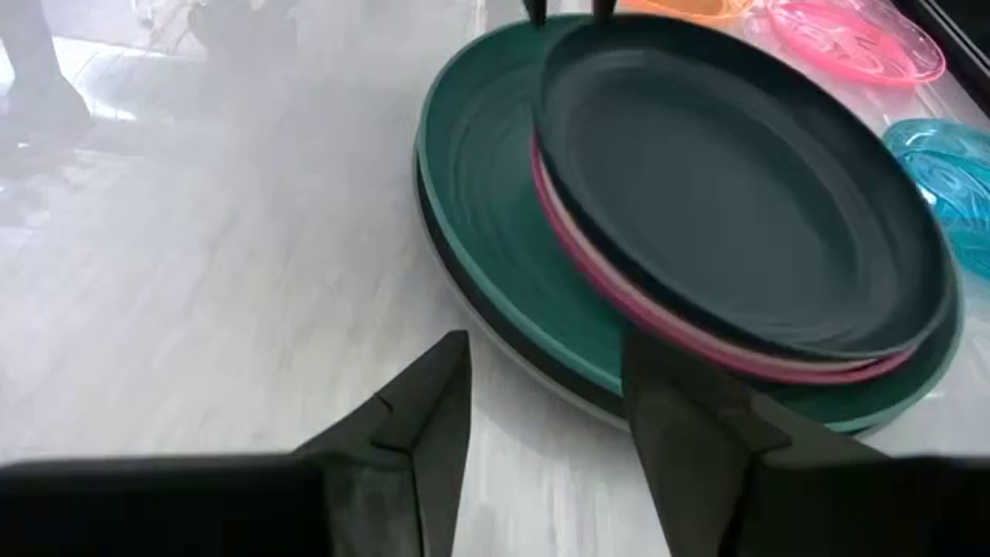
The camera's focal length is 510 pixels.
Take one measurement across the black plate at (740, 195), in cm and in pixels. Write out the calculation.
Physical size ≈ 18.5 cm
Opposite edges: (548, 51), (925, 334)
Size in pixels = sqrt((925 - 548)^2 + (334 - 51)^2) = 471 px
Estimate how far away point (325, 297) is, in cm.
20.6
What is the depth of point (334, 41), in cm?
30.6
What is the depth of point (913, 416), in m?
0.23
